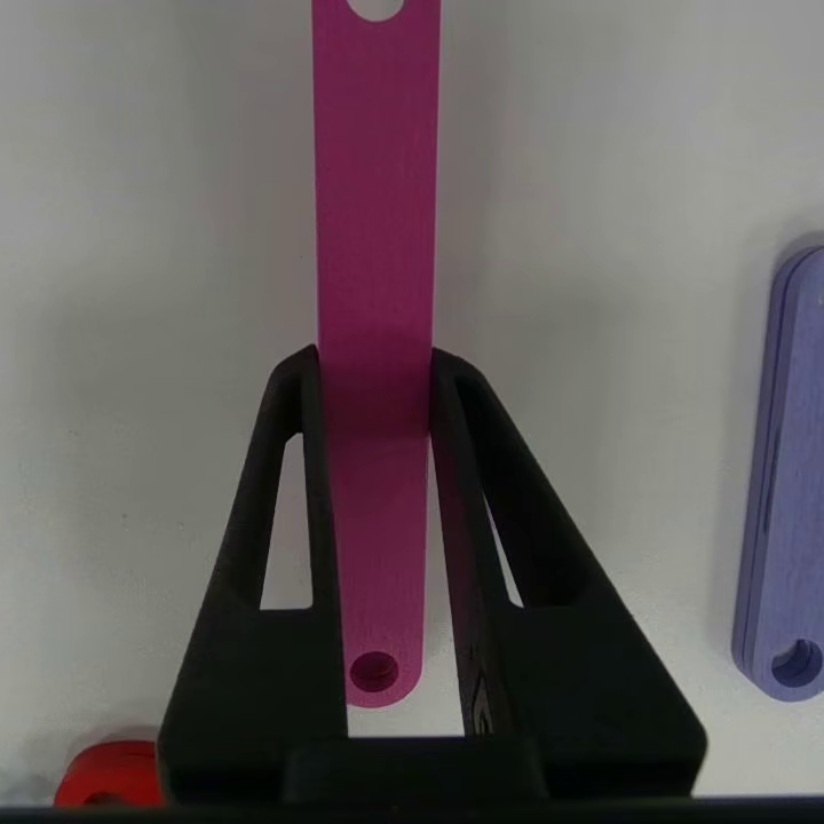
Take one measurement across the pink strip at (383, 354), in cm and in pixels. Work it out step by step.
Real size ≈ 1.7 cm
Opposite edges: (318, 354), (432, 354)
Size in pixels = 432 − 318 = 114 px
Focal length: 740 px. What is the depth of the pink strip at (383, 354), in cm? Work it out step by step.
Depth = focal length × real size / size in pixels = 740 × 1.7 / 114 = 11.0 cm
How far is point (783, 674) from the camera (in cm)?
14.9
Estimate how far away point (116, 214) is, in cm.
13.3
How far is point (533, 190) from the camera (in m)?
0.134
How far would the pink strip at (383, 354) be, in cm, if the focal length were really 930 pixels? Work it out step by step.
Depth = focal length × real size / size in pixels = 930 × 1.7 / 114 = 13.9 cm
